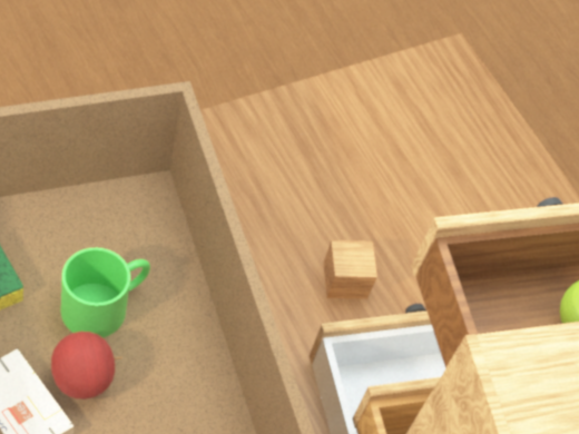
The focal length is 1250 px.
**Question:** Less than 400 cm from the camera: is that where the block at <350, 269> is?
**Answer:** Yes.

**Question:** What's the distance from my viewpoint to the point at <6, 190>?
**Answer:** Roughly 162 cm.

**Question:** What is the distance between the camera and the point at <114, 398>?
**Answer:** Roughly 149 cm.

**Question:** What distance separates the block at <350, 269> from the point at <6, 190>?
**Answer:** Roughly 46 cm.

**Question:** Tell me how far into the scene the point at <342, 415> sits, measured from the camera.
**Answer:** Roughly 145 cm.

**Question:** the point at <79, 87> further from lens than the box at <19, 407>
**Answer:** Yes.

